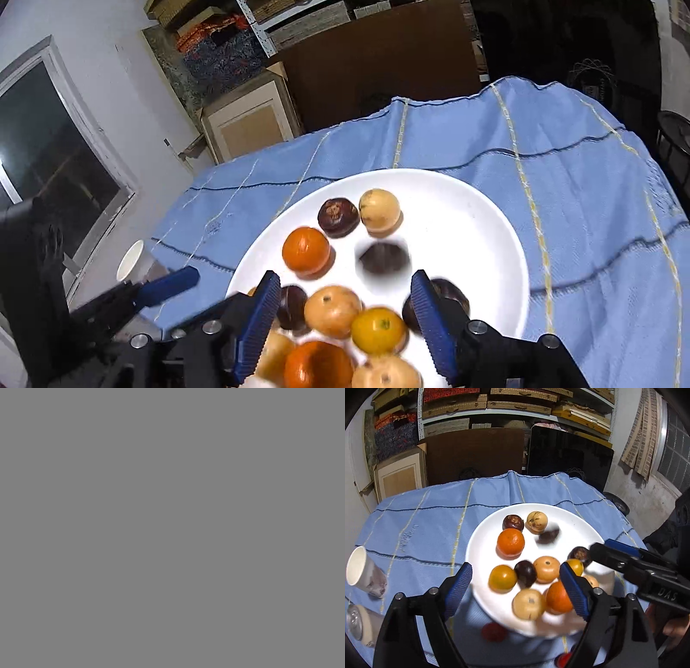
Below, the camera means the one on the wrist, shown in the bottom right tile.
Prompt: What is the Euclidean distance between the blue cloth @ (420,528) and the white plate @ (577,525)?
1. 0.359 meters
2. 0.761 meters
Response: 1. 0.359 meters

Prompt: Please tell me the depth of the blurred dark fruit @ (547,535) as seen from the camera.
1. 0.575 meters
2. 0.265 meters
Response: 2. 0.265 meters

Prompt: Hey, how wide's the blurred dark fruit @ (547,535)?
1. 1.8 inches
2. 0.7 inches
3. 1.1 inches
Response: 3. 1.1 inches

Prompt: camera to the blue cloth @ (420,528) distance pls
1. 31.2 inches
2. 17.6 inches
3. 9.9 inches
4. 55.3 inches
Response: 3. 9.9 inches

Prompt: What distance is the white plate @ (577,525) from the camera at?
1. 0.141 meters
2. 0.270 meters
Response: 2. 0.270 meters

